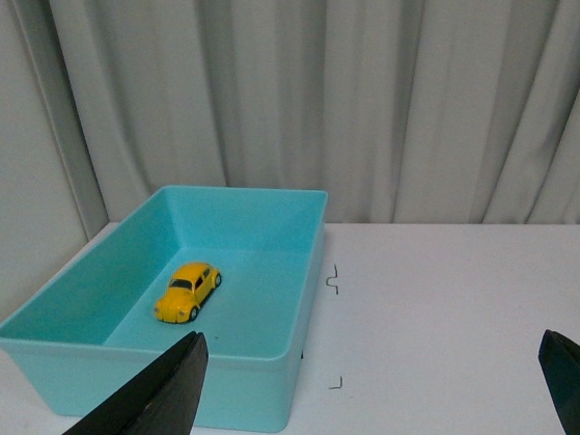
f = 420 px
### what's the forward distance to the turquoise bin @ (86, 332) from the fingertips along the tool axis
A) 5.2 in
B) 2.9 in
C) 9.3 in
C

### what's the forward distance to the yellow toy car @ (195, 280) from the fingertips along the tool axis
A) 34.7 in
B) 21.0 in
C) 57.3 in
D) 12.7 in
D

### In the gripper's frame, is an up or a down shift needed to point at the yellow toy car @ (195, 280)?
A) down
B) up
A

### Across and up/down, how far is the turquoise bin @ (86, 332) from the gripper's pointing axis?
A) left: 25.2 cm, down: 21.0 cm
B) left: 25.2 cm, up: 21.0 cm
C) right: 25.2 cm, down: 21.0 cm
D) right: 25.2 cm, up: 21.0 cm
A

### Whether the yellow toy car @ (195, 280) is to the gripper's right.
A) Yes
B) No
B

